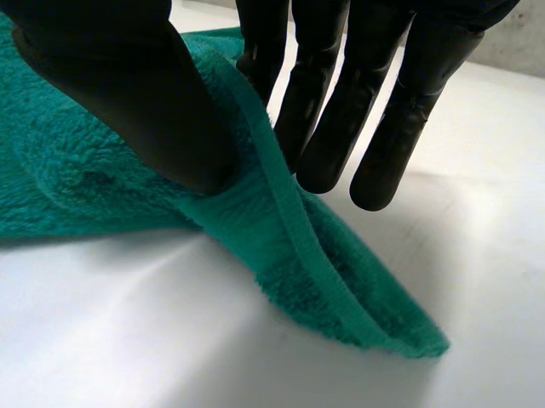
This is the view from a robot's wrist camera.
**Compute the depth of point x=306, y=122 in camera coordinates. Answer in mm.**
Approximately 137 millimeters.

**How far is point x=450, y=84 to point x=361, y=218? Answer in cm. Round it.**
Straight line: 33 centimeters.

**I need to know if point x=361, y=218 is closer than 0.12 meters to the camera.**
nope

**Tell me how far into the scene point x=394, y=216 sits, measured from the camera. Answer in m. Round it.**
Its depth is about 0.16 meters.

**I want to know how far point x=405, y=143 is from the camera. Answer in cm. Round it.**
Its depth is about 12 centimeters.

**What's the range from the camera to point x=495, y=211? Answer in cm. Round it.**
About 18 centimeters from the camera.

